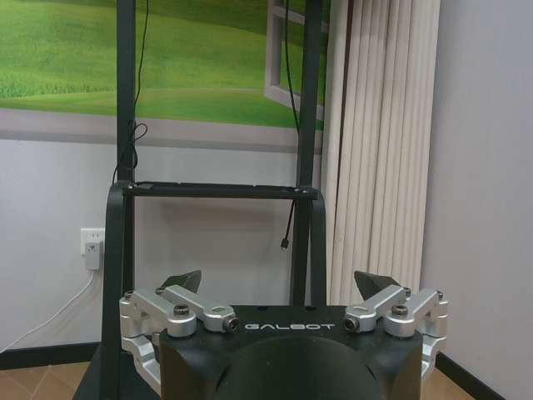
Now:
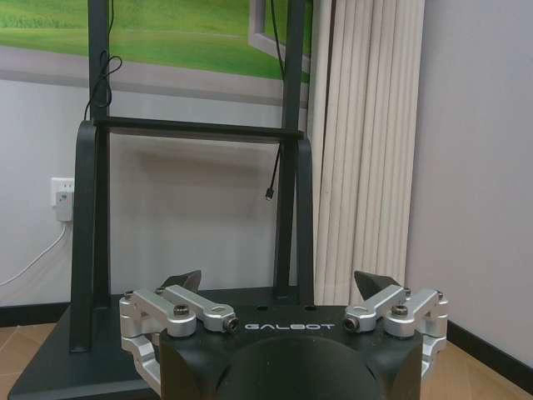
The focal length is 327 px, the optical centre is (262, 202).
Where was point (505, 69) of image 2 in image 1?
[516, 129]
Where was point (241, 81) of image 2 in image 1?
[257, 131]
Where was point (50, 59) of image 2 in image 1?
[81, 120]
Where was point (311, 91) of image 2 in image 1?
[325, 138]
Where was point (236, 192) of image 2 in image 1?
[253, 236]
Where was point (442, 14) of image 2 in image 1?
[453, 66]
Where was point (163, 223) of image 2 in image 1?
[184, 267]
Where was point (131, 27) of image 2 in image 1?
[154, 86]
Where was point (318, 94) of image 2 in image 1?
[332, 146]
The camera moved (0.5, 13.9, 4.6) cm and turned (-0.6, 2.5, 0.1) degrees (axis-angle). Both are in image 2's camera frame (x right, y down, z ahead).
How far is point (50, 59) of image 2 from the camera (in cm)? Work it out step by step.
Same point in image 1: (81, 120)
Lens distortion: small
With the camera's turn undone = (81, 120) rotated by (0.6, -2.5, -0.1) degrees = (61, 115)
Parallax in y = 115 − 59 = 56 px
Pixels from centre = 115 − 202 = -87 px
Depth = (focal length × move down − pixels from centre × move ahead) ÷ parallax = (327 × 13.9 − (-87) × 4.6) ÷ 56 = (4545.3 − (-400.2)) ÷ 56 = 4945.5 ÷ 56 = 88.3 cm
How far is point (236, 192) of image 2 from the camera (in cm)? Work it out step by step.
Same point in image 1: (253, 236)
Lens distortion: small
With the camera's turn undone = (253, 236) rotated by (0.6, -2.5, -0.1) degrees = (239, 233)
Parallax in y = 233 − 192 = 41 px
Pixels from centre = 233 − 202 = 31 px
Depth = (focal length × move down − pixels from centre × move ahead) ÷ parallax = (327 × 13.9 − 31 × 4.6) ÷ 41 = (4545.3 − 142.6) ÷ 41 = 4402.7 ÷ 41 = 107.4 cm
